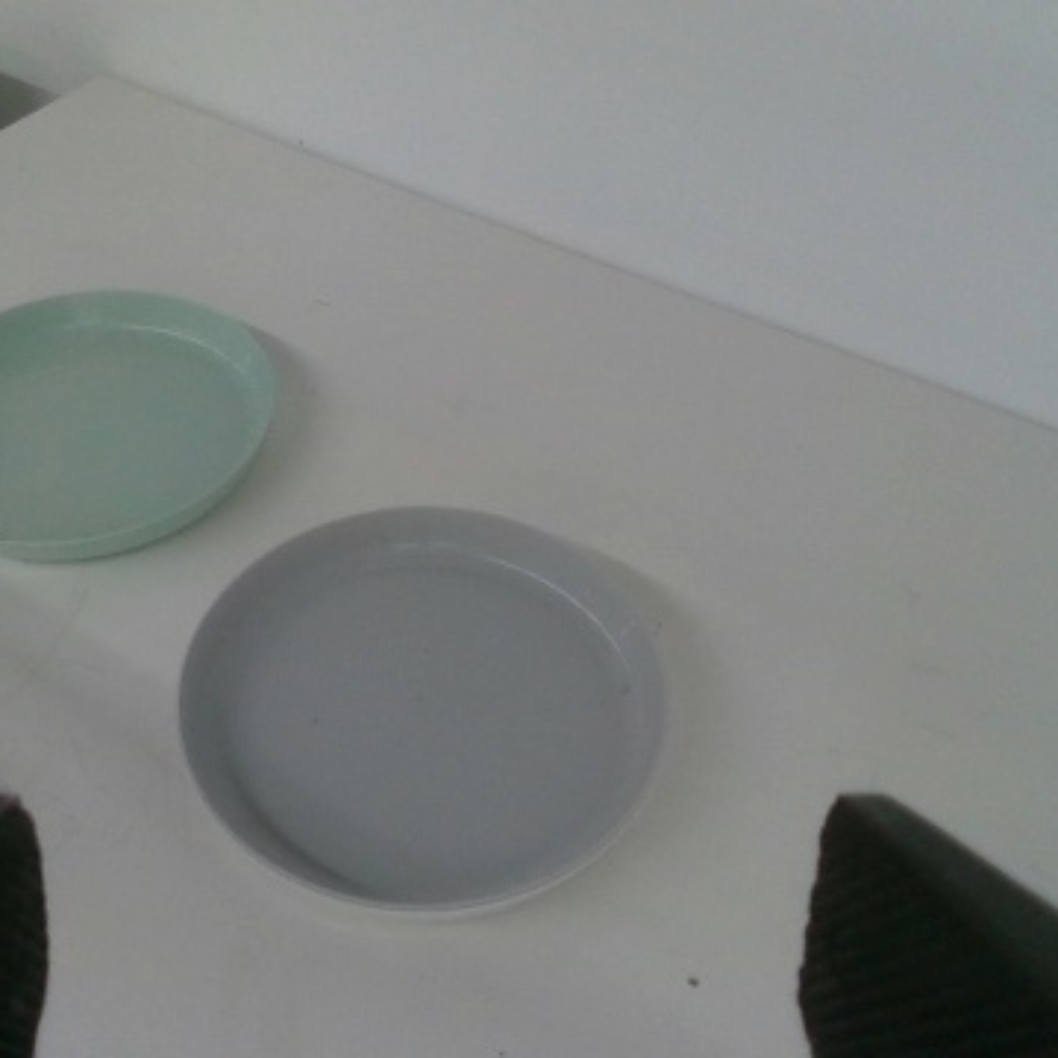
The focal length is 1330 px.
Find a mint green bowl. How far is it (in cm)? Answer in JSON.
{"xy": [80, 421], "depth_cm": 64.8}
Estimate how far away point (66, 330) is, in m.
0.694
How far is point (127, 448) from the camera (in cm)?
63.2
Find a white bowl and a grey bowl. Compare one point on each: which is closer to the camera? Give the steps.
White bowl: at (421, 900), depth ≈ 46.3 cm
Grey bowl: at (421, 700), depth ≈ 52.0 cm
Comparison: 46.3 < 52.0
Answer: white bowl
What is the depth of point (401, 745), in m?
0.508
